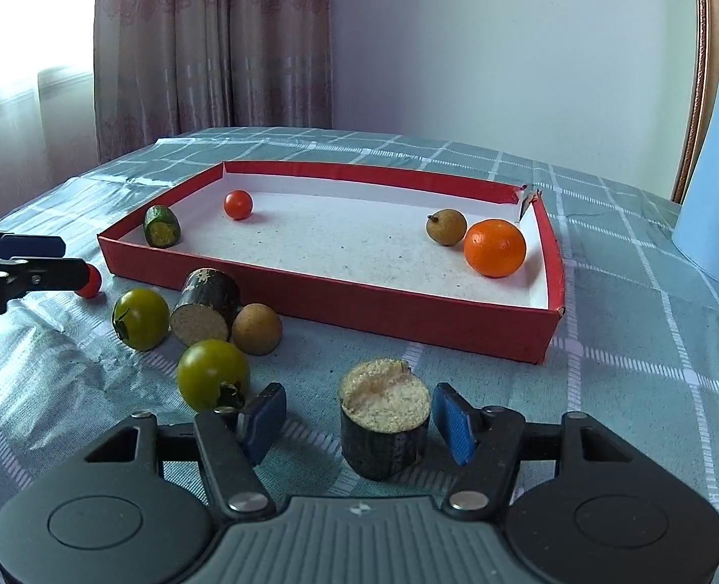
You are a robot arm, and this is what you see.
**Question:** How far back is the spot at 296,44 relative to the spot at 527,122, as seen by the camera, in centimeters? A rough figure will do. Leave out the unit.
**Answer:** 19

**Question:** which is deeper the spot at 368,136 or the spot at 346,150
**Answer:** spot at 368,136

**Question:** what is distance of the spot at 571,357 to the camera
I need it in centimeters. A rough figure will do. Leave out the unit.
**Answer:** 19

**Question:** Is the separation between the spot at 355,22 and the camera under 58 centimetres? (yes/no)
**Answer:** no

